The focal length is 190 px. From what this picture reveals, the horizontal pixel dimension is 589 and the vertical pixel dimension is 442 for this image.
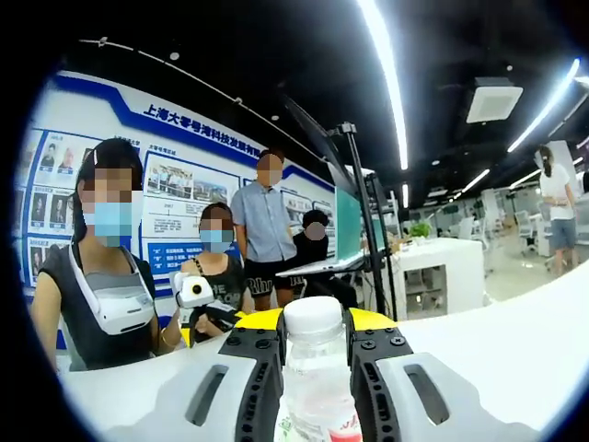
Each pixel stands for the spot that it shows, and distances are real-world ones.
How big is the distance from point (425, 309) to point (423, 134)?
3101 mm

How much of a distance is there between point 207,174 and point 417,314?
2.774 m

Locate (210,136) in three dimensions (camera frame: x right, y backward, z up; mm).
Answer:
(-1141, -1757, 951)

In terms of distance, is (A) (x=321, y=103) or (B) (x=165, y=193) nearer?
(B) (x=165, y=193)

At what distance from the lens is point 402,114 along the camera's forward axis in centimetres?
223.1

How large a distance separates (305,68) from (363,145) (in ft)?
7.014

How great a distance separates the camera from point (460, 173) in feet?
13.837

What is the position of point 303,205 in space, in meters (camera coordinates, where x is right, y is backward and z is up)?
(-0.202, -3.463, 0.319)

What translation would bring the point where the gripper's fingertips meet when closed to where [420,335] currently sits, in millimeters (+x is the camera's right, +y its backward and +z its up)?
(201, -176, -170)

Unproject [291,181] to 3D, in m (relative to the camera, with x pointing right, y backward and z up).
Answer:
(-0.394, -3.229, 0.707)

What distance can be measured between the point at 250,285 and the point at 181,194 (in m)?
1.042

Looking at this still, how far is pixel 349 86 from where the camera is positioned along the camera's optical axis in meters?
2.025

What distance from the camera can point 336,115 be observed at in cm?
265.7

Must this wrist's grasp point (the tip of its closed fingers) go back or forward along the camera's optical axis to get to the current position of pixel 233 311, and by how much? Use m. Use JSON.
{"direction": "forward", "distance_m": 0.245}

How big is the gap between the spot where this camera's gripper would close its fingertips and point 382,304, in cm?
70.0

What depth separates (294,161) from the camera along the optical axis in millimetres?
3300

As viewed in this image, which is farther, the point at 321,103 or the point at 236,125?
the point at 321,103

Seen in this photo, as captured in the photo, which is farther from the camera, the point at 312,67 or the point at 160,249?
the point at 312,67

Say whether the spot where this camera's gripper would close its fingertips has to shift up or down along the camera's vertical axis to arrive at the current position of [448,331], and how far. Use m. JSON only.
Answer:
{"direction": "down", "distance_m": 0.160}

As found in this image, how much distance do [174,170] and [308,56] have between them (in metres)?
1.795

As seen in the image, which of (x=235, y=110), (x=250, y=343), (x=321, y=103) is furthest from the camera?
(x=321, y=103)

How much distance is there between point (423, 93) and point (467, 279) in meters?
2.520

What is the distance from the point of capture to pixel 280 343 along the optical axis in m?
0.074

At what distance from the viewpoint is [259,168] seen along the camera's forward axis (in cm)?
140.4

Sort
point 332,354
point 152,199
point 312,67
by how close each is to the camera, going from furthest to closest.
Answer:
point 312,67 > point 152,199 > point 332,354

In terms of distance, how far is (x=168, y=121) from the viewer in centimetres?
126.6

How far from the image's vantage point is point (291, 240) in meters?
1.540
